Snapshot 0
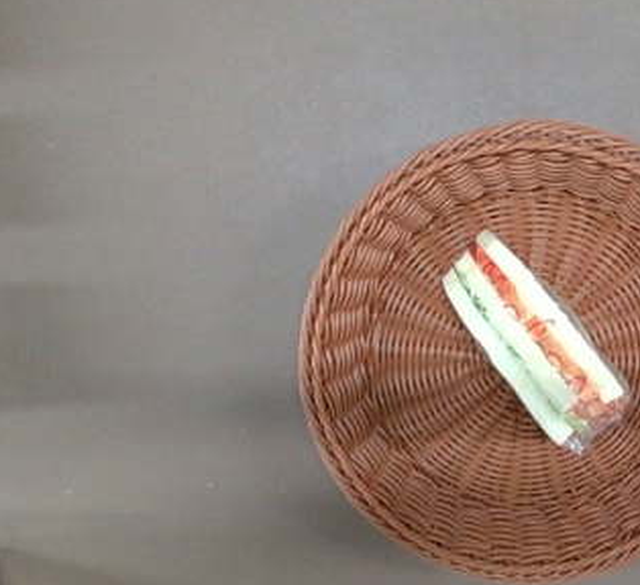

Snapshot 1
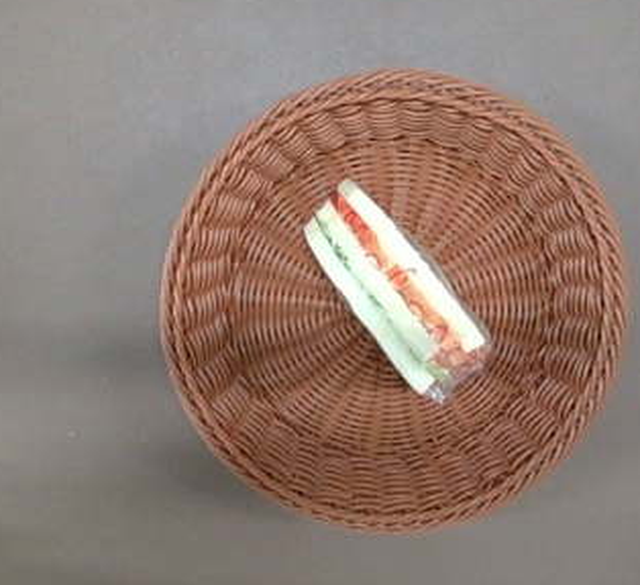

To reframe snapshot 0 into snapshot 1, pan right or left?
Right.

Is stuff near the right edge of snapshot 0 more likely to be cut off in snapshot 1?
No.

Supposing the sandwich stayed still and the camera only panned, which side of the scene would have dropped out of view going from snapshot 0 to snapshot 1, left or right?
Left.

